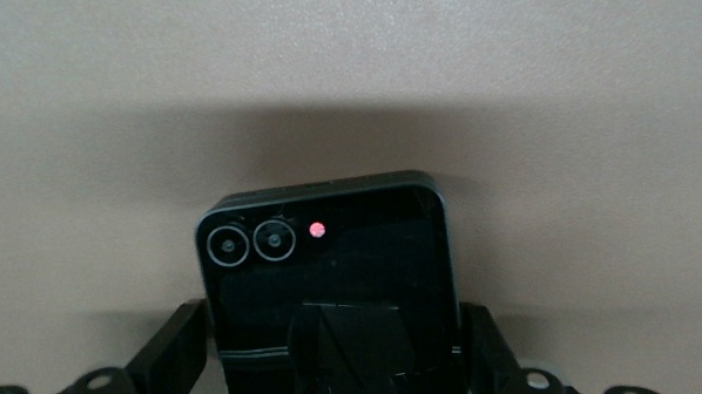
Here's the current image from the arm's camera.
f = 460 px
My camera shows the small squarish black phone seen at column 331, row 289; should I move up or down in this frame to point straight at it?
a: up
b: down
a
Where along the depth axis is the small squarish black phone seen at column 331, row 289, counting from the camera?
a: 6 cm
b: 13 cm
b
